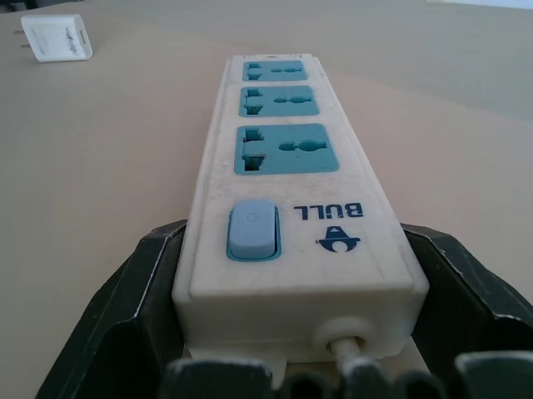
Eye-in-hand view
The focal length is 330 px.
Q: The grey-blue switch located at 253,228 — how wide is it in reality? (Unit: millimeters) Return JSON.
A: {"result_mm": 11}
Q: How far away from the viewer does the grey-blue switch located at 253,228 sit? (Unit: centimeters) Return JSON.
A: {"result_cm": 7.4}
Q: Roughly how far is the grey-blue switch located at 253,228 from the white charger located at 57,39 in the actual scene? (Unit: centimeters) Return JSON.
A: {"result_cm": 34.0}
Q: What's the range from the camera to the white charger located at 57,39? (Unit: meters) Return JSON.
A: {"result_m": 0.306}
